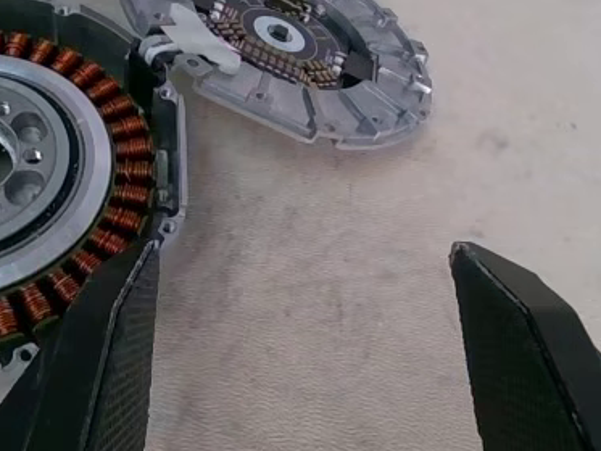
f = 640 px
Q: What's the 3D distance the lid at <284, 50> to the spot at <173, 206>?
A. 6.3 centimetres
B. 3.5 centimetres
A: A
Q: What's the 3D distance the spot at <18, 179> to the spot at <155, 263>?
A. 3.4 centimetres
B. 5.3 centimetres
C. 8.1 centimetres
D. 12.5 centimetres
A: A
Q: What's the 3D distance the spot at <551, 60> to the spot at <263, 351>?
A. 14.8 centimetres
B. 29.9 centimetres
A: A
